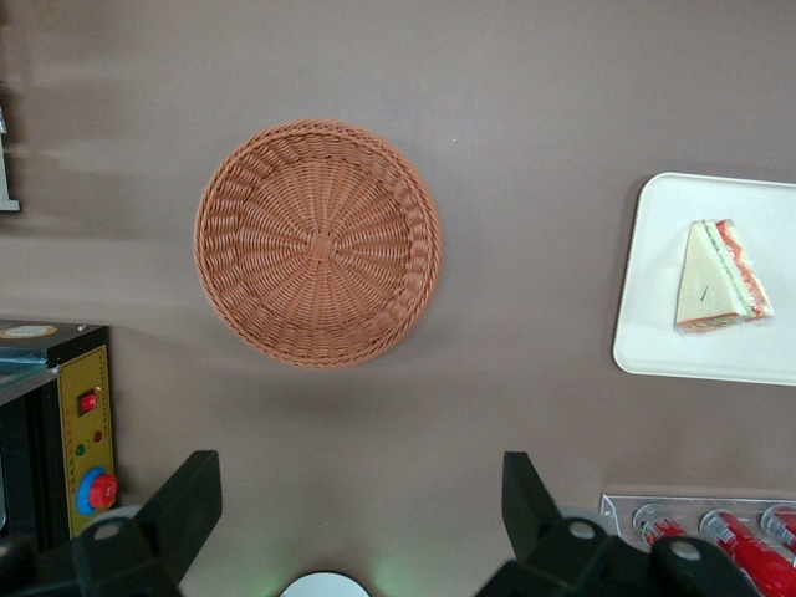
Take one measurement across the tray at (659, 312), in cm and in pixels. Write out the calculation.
True span ≈ 27.0 cm
Opposite edges: (702, 379), (718, 177)
Span in the image = √((718 - 702)² + (379 - 177)²) = 203 px
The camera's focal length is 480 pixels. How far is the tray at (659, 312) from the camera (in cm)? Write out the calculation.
Distance from the camera = focal length × true span / span in the image = 480 × 27.0 / 203 = 63.8 cm
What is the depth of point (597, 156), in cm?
60.5
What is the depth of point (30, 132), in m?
0.592
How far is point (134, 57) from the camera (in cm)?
57.8
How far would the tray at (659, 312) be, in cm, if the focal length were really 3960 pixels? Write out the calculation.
Distance from the camera = focal length × true span / span in the image = 3960 × 27.0 / 203 = 526.7 cm
